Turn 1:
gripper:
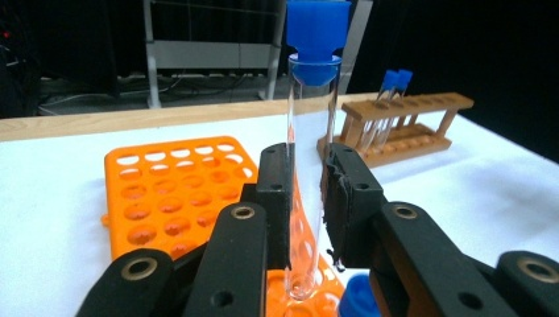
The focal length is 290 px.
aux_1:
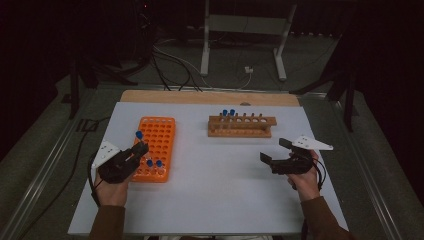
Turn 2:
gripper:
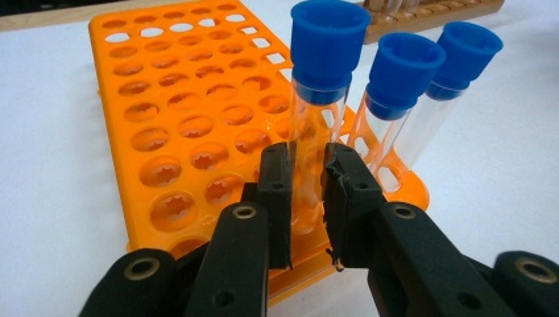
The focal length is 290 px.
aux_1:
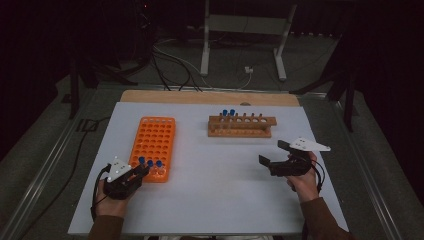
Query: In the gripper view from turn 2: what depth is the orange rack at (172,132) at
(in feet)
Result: ~0.5 ft
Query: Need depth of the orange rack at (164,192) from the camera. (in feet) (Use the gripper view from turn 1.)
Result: ~0.7 ft
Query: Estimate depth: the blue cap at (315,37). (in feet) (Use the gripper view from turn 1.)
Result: ~0.2 ft
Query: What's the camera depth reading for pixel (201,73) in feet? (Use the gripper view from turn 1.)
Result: ~7.2 ft
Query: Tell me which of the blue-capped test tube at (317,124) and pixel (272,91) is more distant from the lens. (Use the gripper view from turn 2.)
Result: pixel (272,91)
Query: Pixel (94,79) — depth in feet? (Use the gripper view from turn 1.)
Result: ~4.9 ft
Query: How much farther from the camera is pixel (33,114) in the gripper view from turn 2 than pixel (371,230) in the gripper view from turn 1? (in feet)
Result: 0.5 ft
